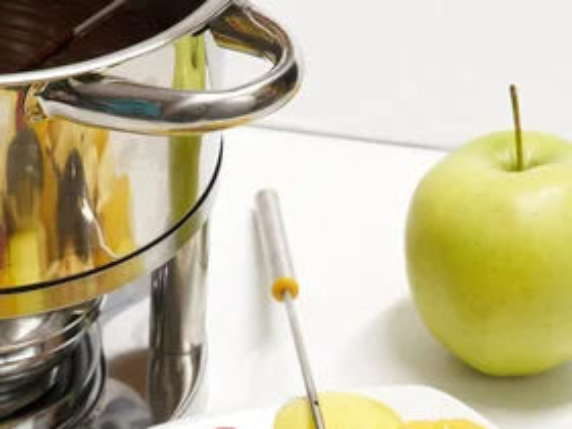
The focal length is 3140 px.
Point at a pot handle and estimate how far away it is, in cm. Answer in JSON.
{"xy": [182, 103], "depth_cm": 84.5}
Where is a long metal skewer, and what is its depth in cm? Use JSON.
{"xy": [287, 293], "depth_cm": 103.9}
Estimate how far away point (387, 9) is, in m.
1.27
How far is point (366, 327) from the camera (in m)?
1.06
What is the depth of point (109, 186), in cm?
88.6
